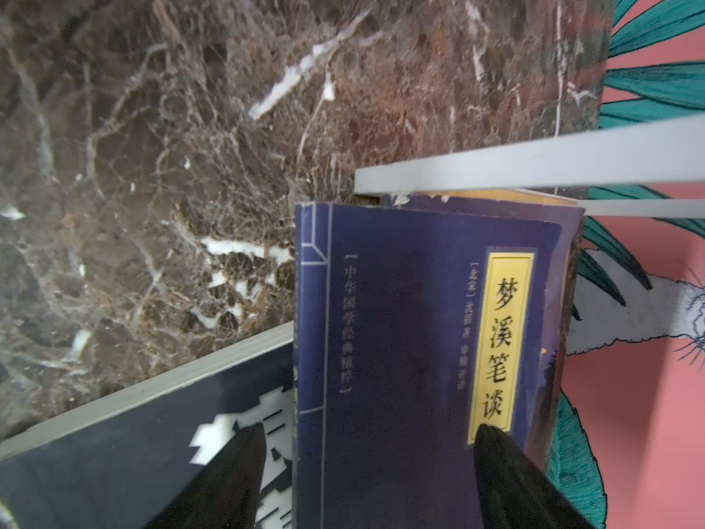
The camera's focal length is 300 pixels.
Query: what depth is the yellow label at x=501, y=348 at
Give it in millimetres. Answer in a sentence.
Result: The yellow label at x=501, y=348 sits 143 mm from the camera.
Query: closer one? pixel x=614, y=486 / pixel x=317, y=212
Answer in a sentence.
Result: Between pixel x=317, y=212 and pixel x=614, y=486, the nearer to the camera turns out to be pixel x=317, y=212.
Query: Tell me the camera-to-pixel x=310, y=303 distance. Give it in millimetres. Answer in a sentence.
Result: The camera is separated from pixel x=310, y=303 by 95 mm.
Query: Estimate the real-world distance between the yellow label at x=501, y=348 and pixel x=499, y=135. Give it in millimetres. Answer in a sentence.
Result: Between the yellow label at x=501, y=348 and pixel x=499, y=135, the distance is 165 mm.
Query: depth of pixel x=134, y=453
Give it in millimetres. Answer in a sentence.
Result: The estimated depth of pixel x=134, y=453 from the camera is 109 mm.
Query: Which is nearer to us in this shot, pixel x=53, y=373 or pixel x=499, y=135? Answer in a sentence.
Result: From the camera's viewpoint, the closer of pixel x=53, y=373 and pixel x=499, y=135 is pixel x=53, y=373.
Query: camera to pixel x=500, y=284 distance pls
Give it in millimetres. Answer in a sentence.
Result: Pixel x=500, y=284 has a depth from the camera of 136 mm.
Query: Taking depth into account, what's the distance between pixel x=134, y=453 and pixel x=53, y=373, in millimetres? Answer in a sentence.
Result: The distance separating pixel x=134, y=453 and pixel x=53, y=373 is roughly 38 mm.
